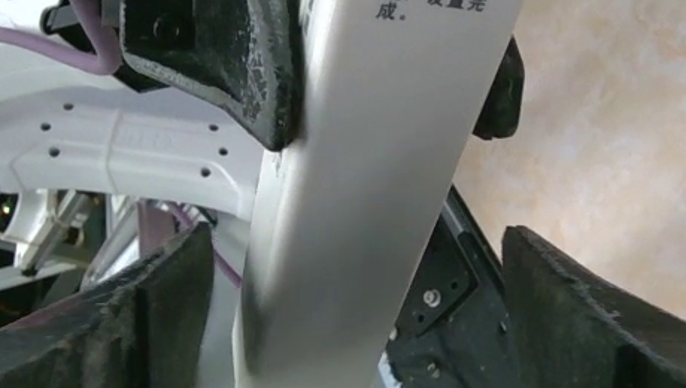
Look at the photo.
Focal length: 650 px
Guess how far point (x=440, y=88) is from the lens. about 9 cm
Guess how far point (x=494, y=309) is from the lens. about 47 cm
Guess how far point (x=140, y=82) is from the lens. about 31 cm
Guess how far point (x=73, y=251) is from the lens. about 142 cm
